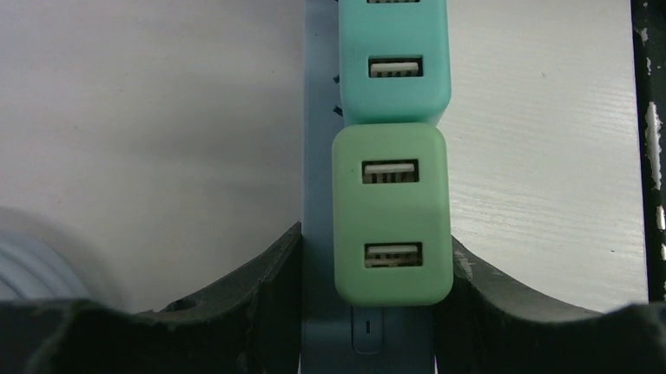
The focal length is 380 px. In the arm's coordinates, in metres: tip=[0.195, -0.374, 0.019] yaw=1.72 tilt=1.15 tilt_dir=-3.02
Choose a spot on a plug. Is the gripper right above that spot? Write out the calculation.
Plug: at (393, 271)
Going straight down, the gripper lands at: (368, 230)
Gap right in the picture: about 0.002 m
Gap up in the picture: about -0.019 m
Picture right, in the arm's axes = (cos(yaw), sin(yaw)) = (cos(1.72), sin(1.72)) = (-0.149, 0.989)
Picture up, in the arm's axes = (-sin(yaw), cos(yaw)) = (-0.989, -0.149)
Move = gap right * picture right + gap up * picture up = 0.002 * (-0.149, 0.989) + (-0.019) * (-0.989, -0.149) = (0.018, 0.005) m
New position = tip + move = (0.195, -0.374) + (0.018, 0.005) = (0.213, -0.369) m
Distance to move = sqrt(0.018^2 + 0.005^2) = 0.019 m
Lined up (within 0.02 m)? 0.019 < 0.02, so yes
